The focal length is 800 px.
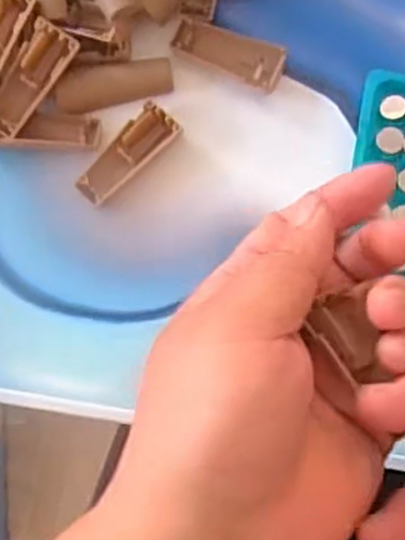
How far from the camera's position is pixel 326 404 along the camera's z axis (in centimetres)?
24.7

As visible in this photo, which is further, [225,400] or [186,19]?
[186,19]

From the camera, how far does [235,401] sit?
0.21 meters

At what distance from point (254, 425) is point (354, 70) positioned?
184 mm

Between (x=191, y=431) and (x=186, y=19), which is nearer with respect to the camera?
(x=191, y=431)

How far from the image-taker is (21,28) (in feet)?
1.09

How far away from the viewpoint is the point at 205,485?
0.21m

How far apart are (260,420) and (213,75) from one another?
0.592 ft

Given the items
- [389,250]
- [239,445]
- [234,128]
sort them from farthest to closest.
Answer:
[234,128] > [389,250] > [239,445]

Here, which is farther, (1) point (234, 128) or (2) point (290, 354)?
(1) point (234, 128)

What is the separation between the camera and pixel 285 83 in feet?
1.13

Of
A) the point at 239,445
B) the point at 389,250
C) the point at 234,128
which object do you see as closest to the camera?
the point at 239,445

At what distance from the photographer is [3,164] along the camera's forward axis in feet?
1.13

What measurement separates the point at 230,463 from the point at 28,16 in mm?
213

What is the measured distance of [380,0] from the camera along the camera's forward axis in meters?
0.34

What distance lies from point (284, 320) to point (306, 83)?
151mm

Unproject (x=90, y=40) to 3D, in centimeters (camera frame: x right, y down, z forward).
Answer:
(-4.7, -9.6, 33.3)

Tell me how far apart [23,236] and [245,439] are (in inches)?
6.48

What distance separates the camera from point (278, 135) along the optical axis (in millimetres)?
338

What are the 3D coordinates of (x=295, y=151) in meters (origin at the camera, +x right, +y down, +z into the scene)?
(0.039, -0.050, 0.335)

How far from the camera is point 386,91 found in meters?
0.33

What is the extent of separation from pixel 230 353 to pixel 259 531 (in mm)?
46

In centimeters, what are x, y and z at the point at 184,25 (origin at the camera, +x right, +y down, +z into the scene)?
(-0.8, -10.7, 34.5)
